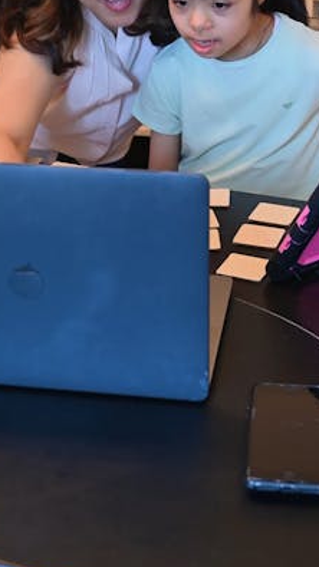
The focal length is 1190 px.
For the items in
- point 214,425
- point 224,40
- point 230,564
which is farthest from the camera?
point 224,40

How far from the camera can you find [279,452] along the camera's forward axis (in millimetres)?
1113

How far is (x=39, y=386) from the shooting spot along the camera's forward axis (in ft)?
4.03

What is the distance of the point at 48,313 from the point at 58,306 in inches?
0.6

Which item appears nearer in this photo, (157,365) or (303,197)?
(157,365)

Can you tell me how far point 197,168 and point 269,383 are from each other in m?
0.78

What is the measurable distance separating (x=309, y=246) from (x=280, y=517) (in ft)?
1.41

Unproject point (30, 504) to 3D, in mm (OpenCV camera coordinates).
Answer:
(-113, 194, 1075)

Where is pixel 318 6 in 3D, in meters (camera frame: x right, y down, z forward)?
(0.36, -0.62, 2.63)

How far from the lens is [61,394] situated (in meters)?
1.23

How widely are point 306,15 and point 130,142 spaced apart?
452 mm

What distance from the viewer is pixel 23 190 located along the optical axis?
112 cm

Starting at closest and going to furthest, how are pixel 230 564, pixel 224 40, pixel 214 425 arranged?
1. pixel 230 564
2. pixel 214 425
3. pixel 224 40

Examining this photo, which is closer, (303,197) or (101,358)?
(101,358)

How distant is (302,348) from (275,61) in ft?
2.29

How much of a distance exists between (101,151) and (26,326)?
103 centimetres

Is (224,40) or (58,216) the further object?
(224,40)

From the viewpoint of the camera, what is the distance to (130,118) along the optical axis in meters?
2.13

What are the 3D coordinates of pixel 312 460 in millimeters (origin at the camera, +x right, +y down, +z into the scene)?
(139, 159, 1101)

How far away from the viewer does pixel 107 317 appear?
1158mm

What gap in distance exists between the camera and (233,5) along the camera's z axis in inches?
68.7

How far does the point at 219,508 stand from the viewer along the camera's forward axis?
106cm

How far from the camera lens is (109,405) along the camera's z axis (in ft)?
3.97
